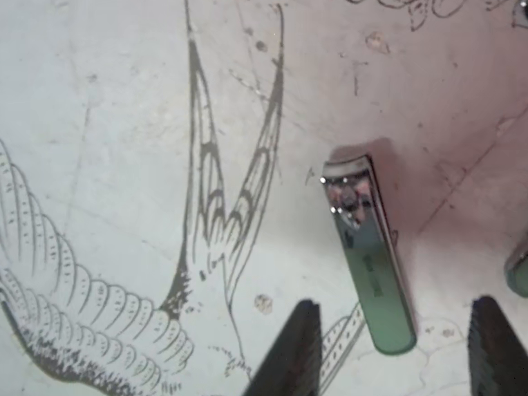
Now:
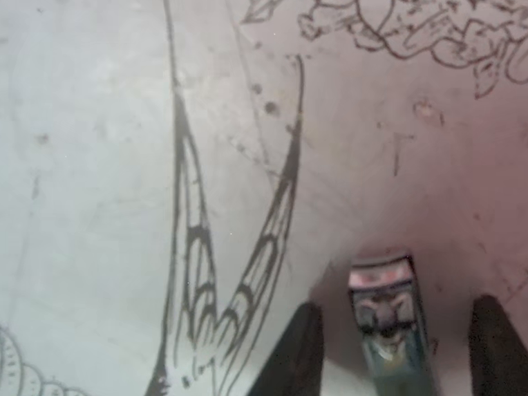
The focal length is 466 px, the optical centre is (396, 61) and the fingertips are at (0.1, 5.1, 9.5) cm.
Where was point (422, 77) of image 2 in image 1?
[371, 16]
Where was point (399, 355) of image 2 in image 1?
[363, 227]
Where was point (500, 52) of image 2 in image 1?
out of view
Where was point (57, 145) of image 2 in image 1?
[102, 82]
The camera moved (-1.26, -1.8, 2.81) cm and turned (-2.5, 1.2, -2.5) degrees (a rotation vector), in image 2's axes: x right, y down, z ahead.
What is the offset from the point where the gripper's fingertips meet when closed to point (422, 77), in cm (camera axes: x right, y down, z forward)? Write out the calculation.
In image 1: (371, 16)
Lens distortion: small
With the camera's turn undone = (371, 16) rotated by (2.5, -1.2, 2.5) degrees = (363, -6)
Shift in y = -6 − 77 = -83 px
Pixels from centre = -6 − 61 = -67 px
Depth = (focal length × move down − pixels from centre × move ahead) ÷ shift = (466 × (-1.8) − (-67) × 2.81) ÷ (-83) = (-838.8 − (-188.27)) ÷ (-83) = -650.53 ÷ (-83) = 7.8 cm
Right of the camera = (x − centre x) × depth ÷ focal length = (422 − 396) × 7.8 ÷ 466 = 0.4 cm
Down from the camera = (y − centre y) × depth ÷ focal length = (77 − 61) × 7.8 ÷ 466 = 0.3 cm
Offset = (right, down, depth) − fingertips = (0.4, 0.3, 7.8) − (0.1, 5.1, 9.5) = (0.3, -4.8, -1.7) cm
Between the fingers? no
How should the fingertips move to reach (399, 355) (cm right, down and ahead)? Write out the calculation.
In image 1: (363, 227)
Lens distortion: small
With the camera's turn undone = (363, 227) rotated by (2.5, -1.2, 2.5) degrees = (347, 203)
Shift in y = 203 − 355 = -152 px
Pixels from centre = 203 − 61 = 142 px
Depth = (focal length × move down − pixels from centre × move ahead) ÷ shift = (466 × (-1.8) − 142 × 2.81) ÷ (-152) = (-838.8 − 399.02) ÷ (-152) = -1237.82 ÷ (-152) = 8.1 cm
Right of the camera ≈ 0.1 cm
Down from the camera ≈ 4.8 cm
Offset = (right, down, depth) − fingertips = (0.1, 4.8, 8.1) − (0.1, 5.1, 9.5) = (0.0, -0.3, -1.4) cm
Between the fingers? yes
